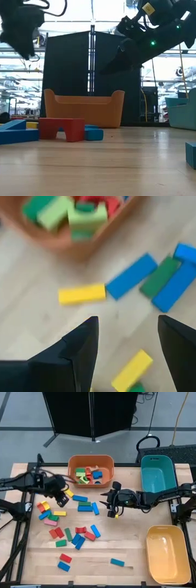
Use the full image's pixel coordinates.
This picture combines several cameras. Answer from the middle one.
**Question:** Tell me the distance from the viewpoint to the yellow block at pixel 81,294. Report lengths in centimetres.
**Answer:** 28.9 cm.

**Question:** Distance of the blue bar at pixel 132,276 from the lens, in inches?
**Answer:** 11.3 in.

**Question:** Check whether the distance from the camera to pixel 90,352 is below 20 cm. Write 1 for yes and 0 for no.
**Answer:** 1

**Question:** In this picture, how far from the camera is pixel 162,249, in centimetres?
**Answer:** 30.2 cm.

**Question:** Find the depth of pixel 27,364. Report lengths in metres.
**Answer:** 0.036 m.

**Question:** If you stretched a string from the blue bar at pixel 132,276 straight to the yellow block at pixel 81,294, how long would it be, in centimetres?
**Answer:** 8.7 cm.

